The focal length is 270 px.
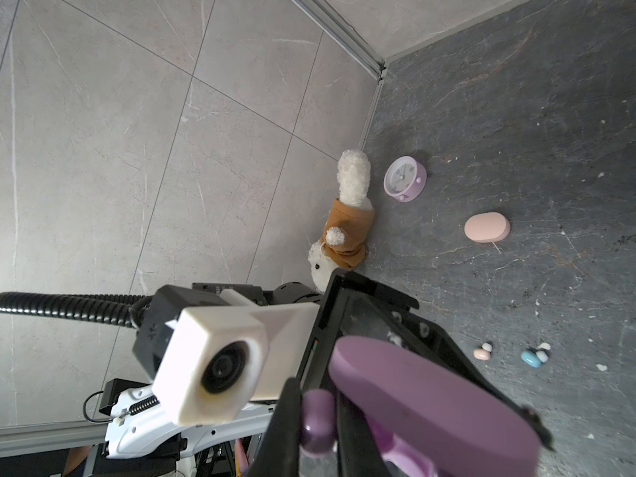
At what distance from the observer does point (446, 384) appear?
7.7 cm

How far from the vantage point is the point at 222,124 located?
24.07 inches

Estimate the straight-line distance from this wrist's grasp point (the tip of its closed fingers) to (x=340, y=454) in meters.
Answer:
0.033

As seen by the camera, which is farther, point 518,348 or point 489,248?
point 489,248

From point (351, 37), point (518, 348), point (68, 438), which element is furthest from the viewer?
point (351, 37)

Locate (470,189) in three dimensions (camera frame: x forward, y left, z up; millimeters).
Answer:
(471, -268, 80)

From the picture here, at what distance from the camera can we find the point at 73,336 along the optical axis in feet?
1.750

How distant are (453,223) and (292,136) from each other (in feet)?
1.471

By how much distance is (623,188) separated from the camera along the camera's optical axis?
1.059 feet

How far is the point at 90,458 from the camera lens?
0.292 m

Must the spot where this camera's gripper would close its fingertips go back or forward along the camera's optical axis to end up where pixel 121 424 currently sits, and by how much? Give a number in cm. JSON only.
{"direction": "forward", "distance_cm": 20.4}

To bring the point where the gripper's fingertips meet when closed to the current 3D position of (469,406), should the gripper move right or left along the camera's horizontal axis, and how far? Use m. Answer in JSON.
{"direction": "right", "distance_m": 0.041}

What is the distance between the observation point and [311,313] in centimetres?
15.1

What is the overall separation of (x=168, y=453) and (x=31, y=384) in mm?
394

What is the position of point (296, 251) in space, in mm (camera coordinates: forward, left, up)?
(778, 65, -35)

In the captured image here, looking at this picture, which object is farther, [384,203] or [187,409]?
[384,203]

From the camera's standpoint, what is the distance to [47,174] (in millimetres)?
472

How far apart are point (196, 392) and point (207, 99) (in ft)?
2.076

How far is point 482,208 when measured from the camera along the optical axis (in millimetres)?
446

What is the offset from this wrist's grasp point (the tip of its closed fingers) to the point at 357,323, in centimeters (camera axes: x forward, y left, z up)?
(3.3, -1.9, 1.3)

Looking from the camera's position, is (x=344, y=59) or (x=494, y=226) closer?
(x=494, y=226)

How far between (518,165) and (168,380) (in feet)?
1.684

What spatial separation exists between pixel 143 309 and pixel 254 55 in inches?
25.95

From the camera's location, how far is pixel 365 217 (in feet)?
1.942

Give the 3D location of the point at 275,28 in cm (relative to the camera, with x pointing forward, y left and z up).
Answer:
(63.7, 10.2, 46.7)

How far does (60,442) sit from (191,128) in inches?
25.90

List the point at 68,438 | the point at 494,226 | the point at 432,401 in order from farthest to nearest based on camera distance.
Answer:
the point at 68,438
the point at 494,226
the point at 432,401
